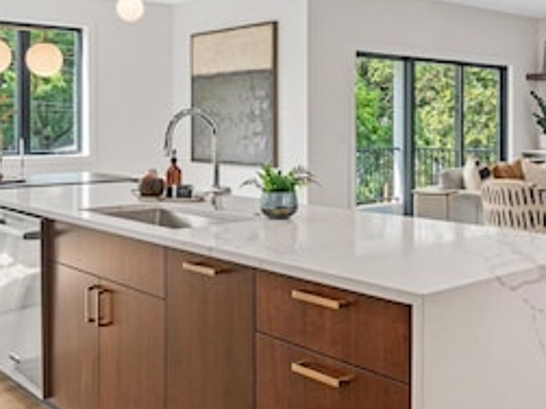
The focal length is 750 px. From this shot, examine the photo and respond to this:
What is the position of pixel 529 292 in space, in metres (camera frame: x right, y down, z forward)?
(0.61, 0.20, 1.78)

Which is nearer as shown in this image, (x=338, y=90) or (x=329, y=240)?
(x=329, y=240)

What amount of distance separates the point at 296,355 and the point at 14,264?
5.88 ft

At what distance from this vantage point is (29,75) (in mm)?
7411

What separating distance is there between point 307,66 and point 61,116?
267cm

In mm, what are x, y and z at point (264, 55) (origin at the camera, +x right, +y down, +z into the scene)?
(-80, -1444, 7130)

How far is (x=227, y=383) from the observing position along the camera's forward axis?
6.88ft

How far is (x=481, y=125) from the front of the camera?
9.09 m

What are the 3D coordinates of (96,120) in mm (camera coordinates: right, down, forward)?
(-1826, -883, 7777)

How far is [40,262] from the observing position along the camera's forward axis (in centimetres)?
303

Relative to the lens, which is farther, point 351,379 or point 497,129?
point 497,129

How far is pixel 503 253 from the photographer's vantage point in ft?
6.42

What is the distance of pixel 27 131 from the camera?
7.43 m

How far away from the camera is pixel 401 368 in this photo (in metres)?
1.59

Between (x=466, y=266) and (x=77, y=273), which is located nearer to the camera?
(x=466, y=266)

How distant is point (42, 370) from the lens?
307cm

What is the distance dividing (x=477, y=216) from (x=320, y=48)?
2.09 metres

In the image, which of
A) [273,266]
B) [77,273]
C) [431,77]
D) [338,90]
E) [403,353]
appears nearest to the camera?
[403,353]

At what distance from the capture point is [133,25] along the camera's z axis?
803 centimetres

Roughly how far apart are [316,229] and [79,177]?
3963 millimetres

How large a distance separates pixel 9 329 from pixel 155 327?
48.2 inches

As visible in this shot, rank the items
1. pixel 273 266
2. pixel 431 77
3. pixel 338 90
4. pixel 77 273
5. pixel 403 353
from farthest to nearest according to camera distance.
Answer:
pixel 431 77 > pixel 338 90 > pixel 77 273 > pixel 273 266 > pixel 403 353

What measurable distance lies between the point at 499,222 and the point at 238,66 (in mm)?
3333
